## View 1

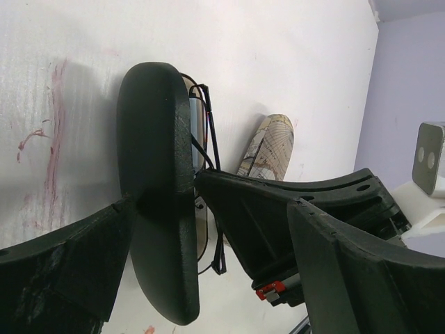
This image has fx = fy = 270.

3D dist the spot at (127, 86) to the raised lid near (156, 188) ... 6 centimeters
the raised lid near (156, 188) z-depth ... 14 centimeters
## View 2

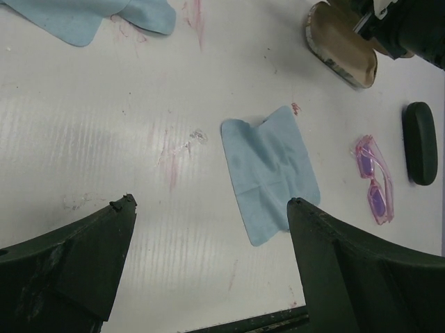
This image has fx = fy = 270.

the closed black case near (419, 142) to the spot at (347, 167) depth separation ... 10 centimeters
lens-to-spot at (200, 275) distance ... 24 centimeters
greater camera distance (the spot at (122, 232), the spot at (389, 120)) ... The spot at (389, 120)
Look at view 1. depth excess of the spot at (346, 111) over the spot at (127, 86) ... 44 centimeters
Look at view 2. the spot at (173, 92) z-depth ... 23 centimeters
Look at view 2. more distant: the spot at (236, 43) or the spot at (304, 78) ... The spot at (304, 78)
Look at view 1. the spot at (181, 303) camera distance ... 15 centimeters
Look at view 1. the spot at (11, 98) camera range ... 14 centimeters
